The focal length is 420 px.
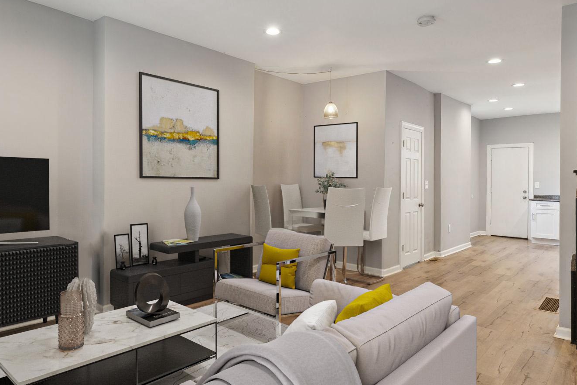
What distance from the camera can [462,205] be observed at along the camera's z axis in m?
7.96

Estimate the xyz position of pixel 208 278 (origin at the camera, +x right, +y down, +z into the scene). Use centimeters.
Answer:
(-80, 84, 407)

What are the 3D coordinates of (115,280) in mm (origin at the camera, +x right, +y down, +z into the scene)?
(-1517, 772, 3517)

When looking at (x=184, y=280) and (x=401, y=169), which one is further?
(x=401, y=169)

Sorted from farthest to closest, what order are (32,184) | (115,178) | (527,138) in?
(527,138)
(115,178)
(32,184)

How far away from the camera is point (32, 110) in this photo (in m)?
3.20

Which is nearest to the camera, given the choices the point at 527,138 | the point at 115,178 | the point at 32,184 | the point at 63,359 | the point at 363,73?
the point at 63,359

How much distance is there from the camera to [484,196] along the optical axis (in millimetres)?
9878

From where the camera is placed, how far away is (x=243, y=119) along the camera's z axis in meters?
4.95

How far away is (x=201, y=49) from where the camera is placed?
4419 mm

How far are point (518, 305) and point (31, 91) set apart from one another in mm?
4969

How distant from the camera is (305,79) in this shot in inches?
239

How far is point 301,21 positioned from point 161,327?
9.37 ft

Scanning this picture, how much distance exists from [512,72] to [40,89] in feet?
18.4

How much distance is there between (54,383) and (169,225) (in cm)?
221

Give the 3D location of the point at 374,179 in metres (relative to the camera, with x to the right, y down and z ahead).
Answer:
(1.11, -0.18, 5.70)

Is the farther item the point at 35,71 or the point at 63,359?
the point at 35,71

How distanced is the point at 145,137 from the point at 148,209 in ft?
2.29

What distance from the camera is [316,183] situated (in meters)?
6.19

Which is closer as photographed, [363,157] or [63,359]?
[63,359]

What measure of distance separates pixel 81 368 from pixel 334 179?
430cm

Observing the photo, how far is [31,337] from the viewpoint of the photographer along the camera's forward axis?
2078 millimetres

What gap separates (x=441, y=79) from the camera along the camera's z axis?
6071mm
